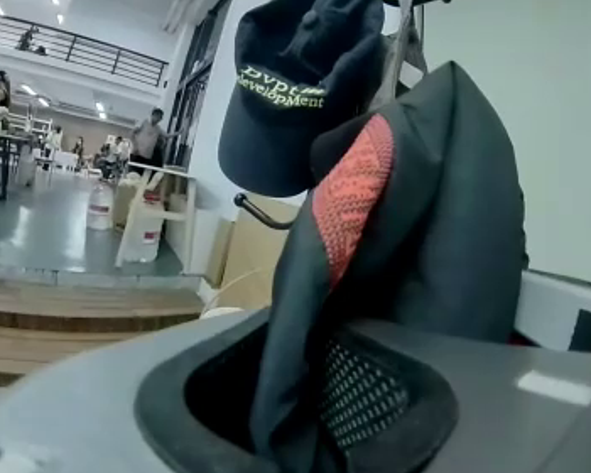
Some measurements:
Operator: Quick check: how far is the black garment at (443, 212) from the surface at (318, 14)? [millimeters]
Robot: Roughly 218 millimeters in a straight line.
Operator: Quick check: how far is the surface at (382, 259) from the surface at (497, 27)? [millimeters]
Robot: Roughly 1302 millimeters in a straight line.
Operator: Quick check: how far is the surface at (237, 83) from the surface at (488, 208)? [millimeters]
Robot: Roughly 225 millimeters in a straight line.
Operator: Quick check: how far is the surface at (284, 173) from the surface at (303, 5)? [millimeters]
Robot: Roughly 175 millimeters in a straight line.
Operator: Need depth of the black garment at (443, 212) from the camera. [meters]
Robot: 0.097 meters from the camera.
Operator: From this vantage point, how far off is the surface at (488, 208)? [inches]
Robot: Somewhere near 3.8 inches.
